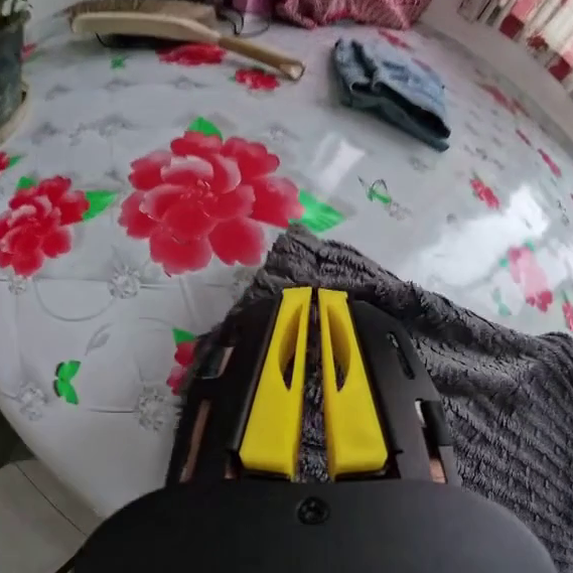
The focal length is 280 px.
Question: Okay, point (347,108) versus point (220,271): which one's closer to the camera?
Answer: The closer one is point (220,271).

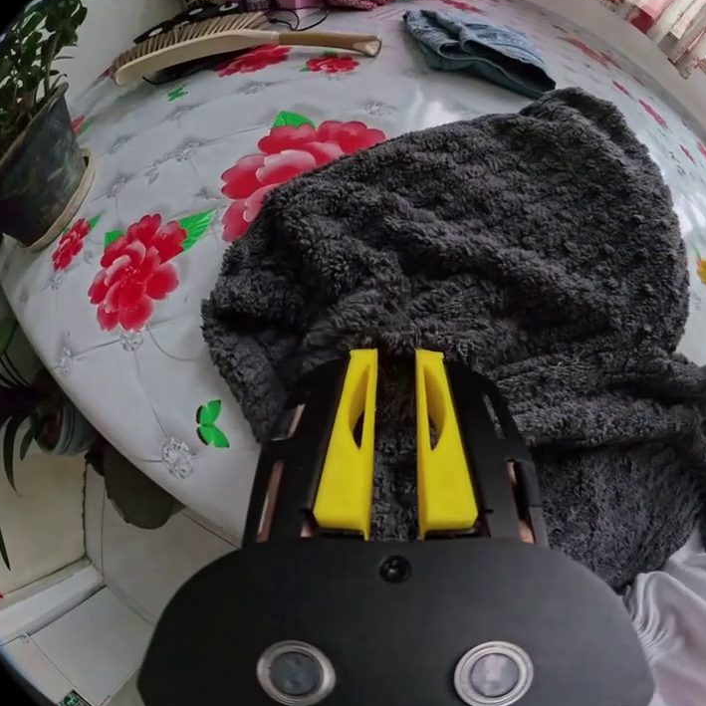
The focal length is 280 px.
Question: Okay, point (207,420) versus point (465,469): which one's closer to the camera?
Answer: The closer one is point (465,469).

